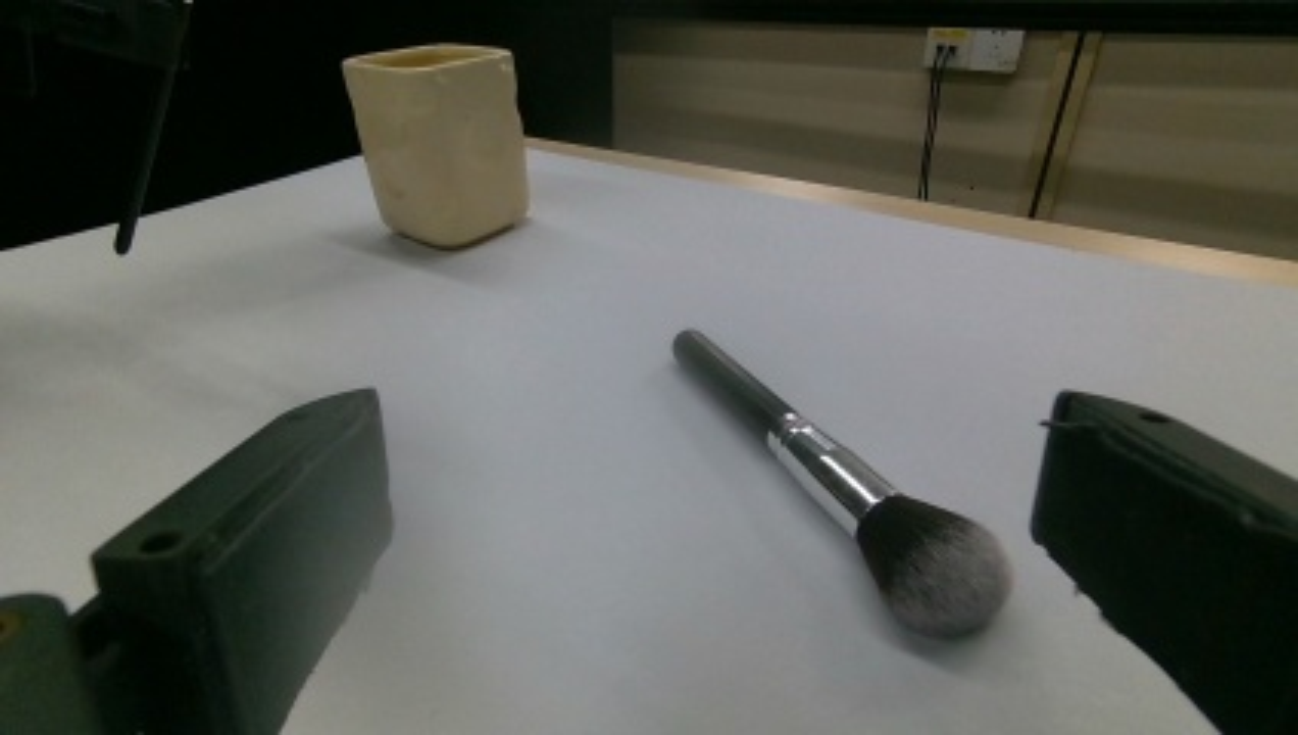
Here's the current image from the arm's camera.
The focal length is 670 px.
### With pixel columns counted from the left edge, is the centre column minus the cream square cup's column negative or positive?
Positive.

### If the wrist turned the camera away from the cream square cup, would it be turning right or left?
Right.

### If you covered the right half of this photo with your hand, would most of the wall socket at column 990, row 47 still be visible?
No.

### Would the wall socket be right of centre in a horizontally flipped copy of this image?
No.

